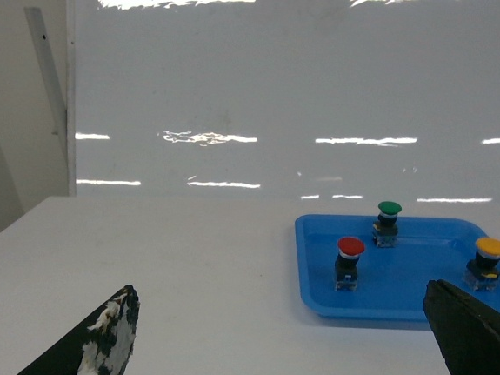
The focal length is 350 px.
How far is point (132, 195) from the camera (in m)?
0.824
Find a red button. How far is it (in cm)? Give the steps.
Location: (351, 245)
Endpoints: (338, 246), (364, 246)
Apparent span = 364 - 338 = 26 px
True span ~ 3.7 cm
Depth = focal length * true span / apparent span = 350 * 3.7 / 26 = 49.8 cm
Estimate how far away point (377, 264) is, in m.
0.573
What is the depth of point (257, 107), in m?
0.789
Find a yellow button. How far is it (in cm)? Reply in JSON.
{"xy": [492, 247], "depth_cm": 48.5}
